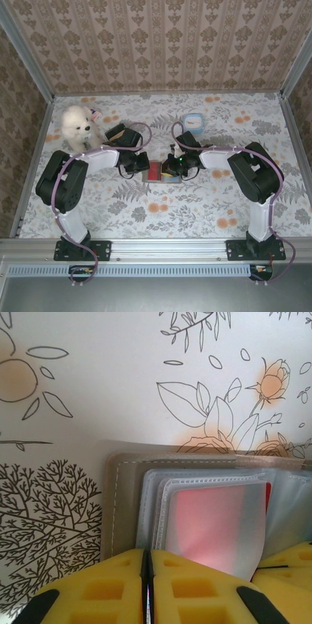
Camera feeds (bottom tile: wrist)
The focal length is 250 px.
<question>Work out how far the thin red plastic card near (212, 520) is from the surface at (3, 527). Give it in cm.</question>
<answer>7.6 centimeters</answer>
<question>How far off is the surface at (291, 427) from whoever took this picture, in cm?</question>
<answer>12.9 centimeters</answer>
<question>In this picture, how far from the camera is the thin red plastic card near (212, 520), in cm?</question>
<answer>10.4 centimeters</answer>
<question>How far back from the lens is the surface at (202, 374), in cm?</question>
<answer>9.7 centimeters</answer>
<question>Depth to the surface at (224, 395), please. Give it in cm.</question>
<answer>10.4 centimeters</answer>
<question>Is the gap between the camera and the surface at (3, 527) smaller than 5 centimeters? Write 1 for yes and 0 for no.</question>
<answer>0</answer>
